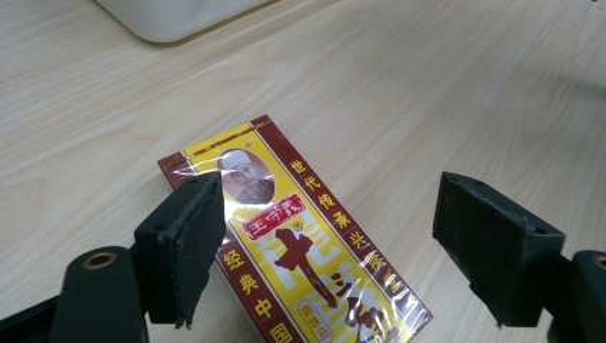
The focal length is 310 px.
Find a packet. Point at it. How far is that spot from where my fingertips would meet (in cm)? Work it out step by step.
Where the fingertips would meet: pixel (329, 192), depth ≈ 11.4 cm
Packet: pixel (322, 292), depth ≈ 12.0 cm
Ahead = object depth − fingertip depth = 12.0 − 11.4 = 0.6 cm
Right of the fingertips ≈ -0.2 cm
Down from the fingertips ≈ 3.9 cm
Total distance = √(ahead² + right² + down²) = √(0.6² + (-0.2)² + 3.9²) = 4.0 cm
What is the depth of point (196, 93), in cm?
19.4
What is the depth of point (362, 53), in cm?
24.3
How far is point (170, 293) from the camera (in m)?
0.067
